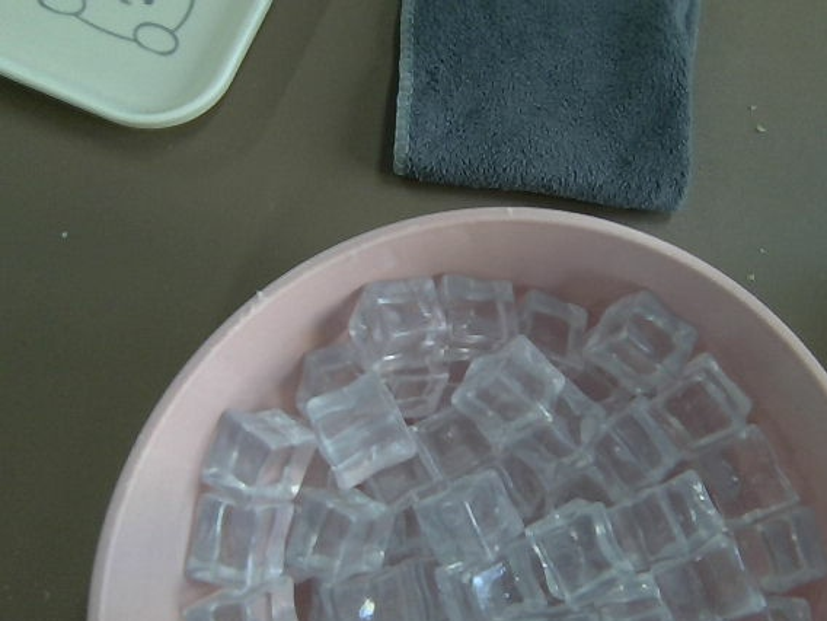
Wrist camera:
Hit the pink bowl at <587, 258> sideways toward the nearest side edge of the frame. Which way is that, left or right? Answer: Right.
To centre the ice at <259, 452> by extending the frame, which side should I extend, right or left? Answer: Left.
